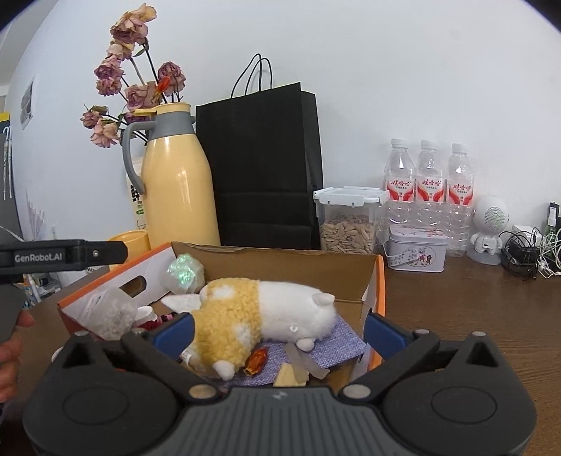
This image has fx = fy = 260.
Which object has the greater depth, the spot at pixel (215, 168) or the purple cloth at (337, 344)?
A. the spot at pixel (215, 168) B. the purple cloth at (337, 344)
A
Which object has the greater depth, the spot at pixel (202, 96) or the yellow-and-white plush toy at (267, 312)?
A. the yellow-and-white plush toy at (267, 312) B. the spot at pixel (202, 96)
B
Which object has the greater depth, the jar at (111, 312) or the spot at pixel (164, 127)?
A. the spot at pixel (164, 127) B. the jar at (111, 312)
A
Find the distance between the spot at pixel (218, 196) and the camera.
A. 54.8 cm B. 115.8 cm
A
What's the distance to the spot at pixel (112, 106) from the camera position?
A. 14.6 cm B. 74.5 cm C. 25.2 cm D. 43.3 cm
B
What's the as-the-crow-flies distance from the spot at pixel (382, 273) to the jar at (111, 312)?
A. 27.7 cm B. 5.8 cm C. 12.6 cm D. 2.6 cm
A
